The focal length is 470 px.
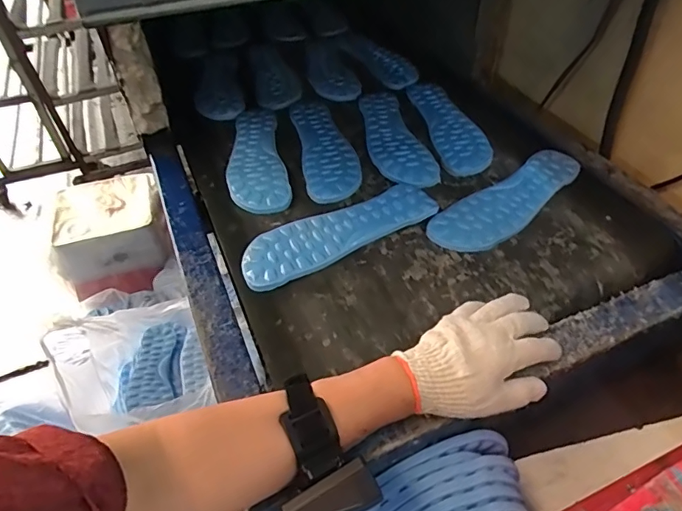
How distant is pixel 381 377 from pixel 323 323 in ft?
0.413

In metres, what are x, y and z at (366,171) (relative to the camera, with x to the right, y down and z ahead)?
(0.037, -0.122, 0.687)

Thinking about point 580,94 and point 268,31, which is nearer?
point 580,94

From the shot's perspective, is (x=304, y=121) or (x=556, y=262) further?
(x=304, y=121)

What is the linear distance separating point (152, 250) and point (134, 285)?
10.0 cm

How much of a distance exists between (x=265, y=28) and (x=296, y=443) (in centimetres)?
89.1

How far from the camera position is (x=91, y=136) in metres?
1.846

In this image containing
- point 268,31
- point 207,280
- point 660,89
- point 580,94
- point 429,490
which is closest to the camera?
point 429,490

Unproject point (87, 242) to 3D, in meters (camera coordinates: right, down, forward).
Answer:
(-0.612, -0.031, 1.142)

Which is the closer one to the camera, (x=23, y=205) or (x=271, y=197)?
(x=271, y=197)

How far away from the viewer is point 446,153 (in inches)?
27.54

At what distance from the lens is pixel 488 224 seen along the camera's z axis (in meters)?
0.584

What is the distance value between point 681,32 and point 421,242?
400 mm

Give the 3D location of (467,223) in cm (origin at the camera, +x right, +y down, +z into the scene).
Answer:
(15.6, -4.0, 58.5)

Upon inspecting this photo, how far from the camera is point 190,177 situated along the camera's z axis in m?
0.764

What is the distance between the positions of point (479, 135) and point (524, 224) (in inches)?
7.71

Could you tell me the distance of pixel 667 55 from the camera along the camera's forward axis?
23.35 inches

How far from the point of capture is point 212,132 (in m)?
0.736

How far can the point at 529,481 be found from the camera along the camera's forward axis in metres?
0.479

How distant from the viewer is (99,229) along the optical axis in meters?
1.167

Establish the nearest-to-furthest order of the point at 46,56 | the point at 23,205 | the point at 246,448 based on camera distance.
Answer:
the point at 246,448 → the point at 23,205 → the point at 46,56

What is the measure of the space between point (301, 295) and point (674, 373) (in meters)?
0.445

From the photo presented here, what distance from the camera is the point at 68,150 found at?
1.634 metres
